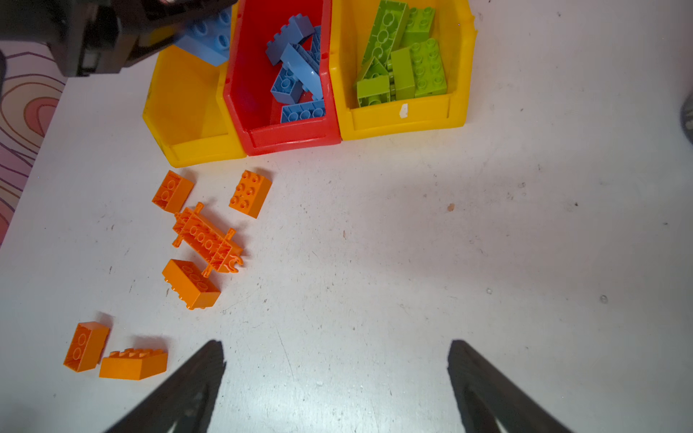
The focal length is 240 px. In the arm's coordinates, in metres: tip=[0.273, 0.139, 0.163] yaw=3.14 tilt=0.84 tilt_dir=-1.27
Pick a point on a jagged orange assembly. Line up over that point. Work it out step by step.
Jagged orange assembly: pixel (206, 240)
Going straight down, the gripper lands at: (379, 322)
Error right in the picture: about -0.199 m
Error up in the picture: about 0.086 m
Picture right, in the arm's axes = (cos(yaw), sin(yaw)) = (cos(3.14), sin(3.14)) = (-1.000, 0.002)
Picture up, in the arm's axes = (-sin(yaw), cos(yaw)) = (-0.002, -1.000)
Move = error right * picture right + error up * picture up = -0.199 * (-1.000, 0.002) + 0.086 * (-0.002, -1.000) = (0.199, -0.086) m
Target = tip + move = (0.273, 0.139) + (0.199, -0.086) = (0.472, 0.053) m
Distance to move = sqrt(0.199^2 + (-0.086)^2) = 0.217 m
Lined up before moving (within 0.02 m)? 0.217 >= 0.02, so no
